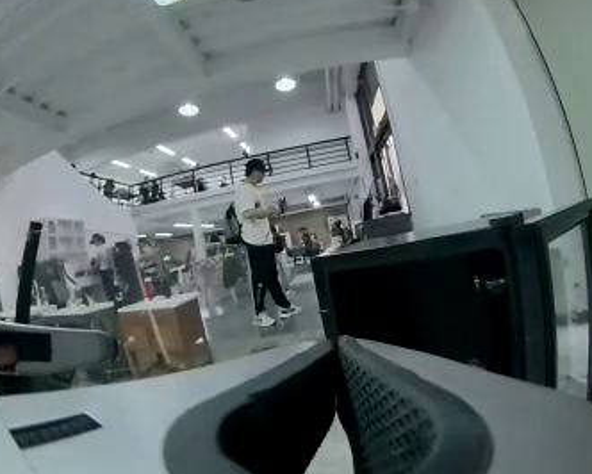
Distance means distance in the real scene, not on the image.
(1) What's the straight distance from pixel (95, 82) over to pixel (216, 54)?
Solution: 137.3 centimeters
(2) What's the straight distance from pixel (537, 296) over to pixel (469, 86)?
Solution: 178.7 centimeters
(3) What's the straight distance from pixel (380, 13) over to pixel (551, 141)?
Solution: 208.7 centimeters
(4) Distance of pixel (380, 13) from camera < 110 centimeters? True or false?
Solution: false
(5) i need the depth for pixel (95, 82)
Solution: 233.7 centimeters
